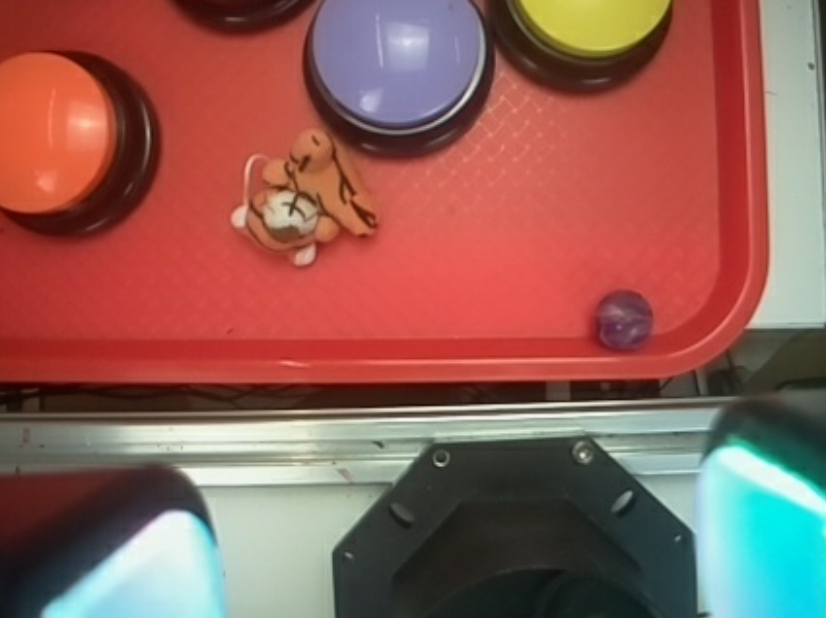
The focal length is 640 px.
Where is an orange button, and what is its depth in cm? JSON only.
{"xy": [45, 138], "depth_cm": 25.8}
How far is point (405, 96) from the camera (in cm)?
26.7
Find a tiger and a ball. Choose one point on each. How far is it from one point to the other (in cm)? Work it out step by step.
Tiger: pixel (304, 197), depth ≈ 26.5 cm
Ball: pixel (626, 315), depth ≈ 27.9 cm
Gap in the image plane ≈ 14.6 cm
Depth gap = 27.9 - 26.5 = 1.4 cm
Total distance = √(gap in the image plane² + depth gap²) = √(14.6² + 1.4²) = 14.7 cm
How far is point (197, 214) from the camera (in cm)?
29.2
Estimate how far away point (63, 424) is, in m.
0.27
